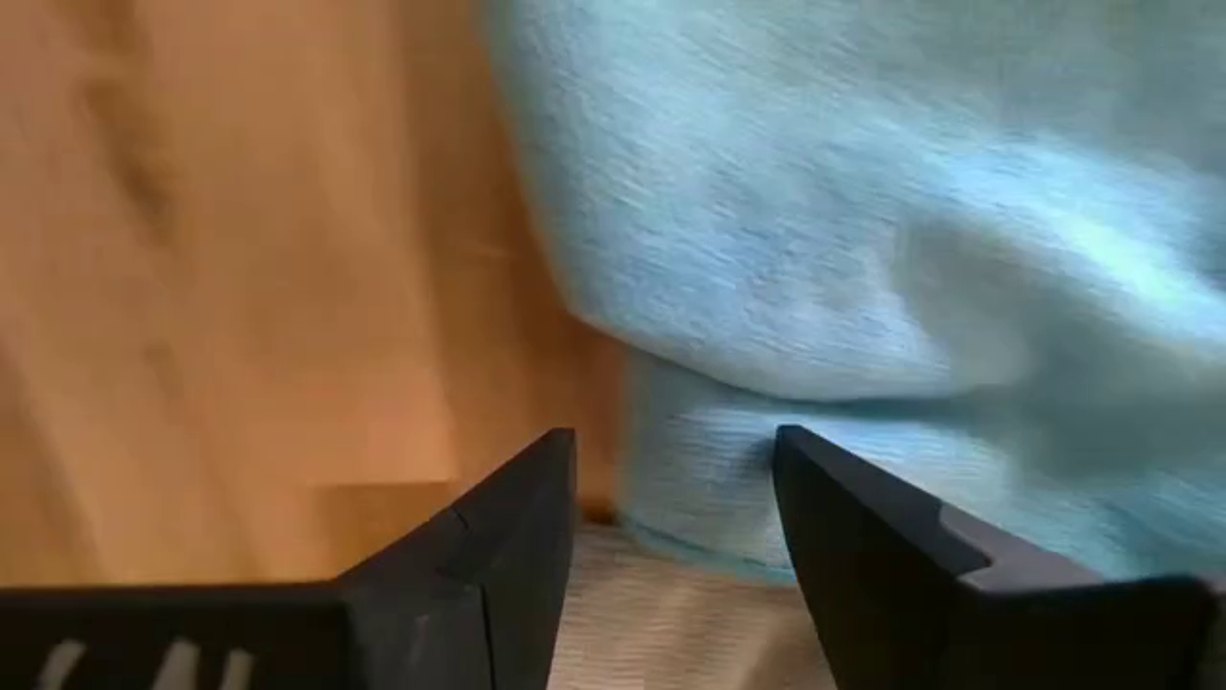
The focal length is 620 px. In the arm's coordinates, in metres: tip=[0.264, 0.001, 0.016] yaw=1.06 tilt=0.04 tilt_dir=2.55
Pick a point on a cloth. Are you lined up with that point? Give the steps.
Cloth: at (878, 194)
Going straight down, the gripper lands at: (677, 434)
Error right in the image ≈ 0.033 m
Error up in the image ≈ 0.044 m
Image right, in the arm's axes = (cos(yaw), sin(yaw)) = (cos(1.06), sin(1.06)) = (0.489, 0.872)
Image up, in the arm's axes = (-sin(yaw), cos(yaw)) = (-0.872, 0.489)
Move = error right × image right + error up × image up = 0.033 × (0.489, 0.872) + 0.044 × (-0.872, 0.489) = (-0.022, 0.050) m
Goal = tip + move = (0.264, 0.001) + (-0.022, 0.050) = (0.242, 0.051) m
Distance to move = √((-0.022)² + 0.050²) = 0.055 m
Lined up (within 0.02 m)? 0.055 ≥ 0.02, so no
